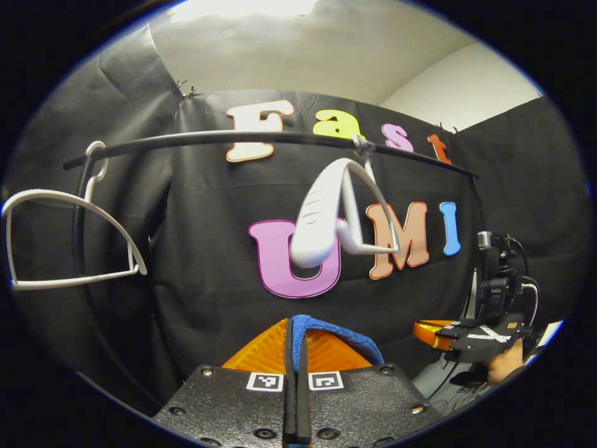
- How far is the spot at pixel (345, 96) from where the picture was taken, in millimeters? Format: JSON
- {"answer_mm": 1699}
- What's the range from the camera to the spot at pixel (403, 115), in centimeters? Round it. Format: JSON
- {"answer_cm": 88}
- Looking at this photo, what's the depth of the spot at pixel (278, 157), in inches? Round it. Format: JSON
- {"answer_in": 25}
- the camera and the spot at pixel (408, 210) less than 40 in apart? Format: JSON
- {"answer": true}
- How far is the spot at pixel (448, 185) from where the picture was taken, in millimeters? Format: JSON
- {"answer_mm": 801}
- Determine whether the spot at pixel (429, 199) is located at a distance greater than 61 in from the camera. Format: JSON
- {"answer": false}
